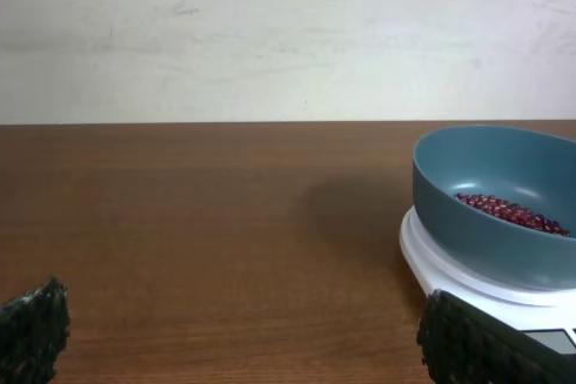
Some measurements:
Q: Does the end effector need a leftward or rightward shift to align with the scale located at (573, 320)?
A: right
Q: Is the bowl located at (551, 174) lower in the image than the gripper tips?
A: no
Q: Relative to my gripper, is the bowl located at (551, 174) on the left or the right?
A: right
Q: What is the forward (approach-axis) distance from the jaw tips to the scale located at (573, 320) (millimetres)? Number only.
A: 126
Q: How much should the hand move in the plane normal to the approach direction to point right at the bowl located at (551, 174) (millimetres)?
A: right by 271 and down by 78
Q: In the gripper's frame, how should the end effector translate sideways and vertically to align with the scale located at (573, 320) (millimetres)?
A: right by 231 and down by 141
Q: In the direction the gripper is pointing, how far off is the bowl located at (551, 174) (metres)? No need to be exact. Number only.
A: 0.24
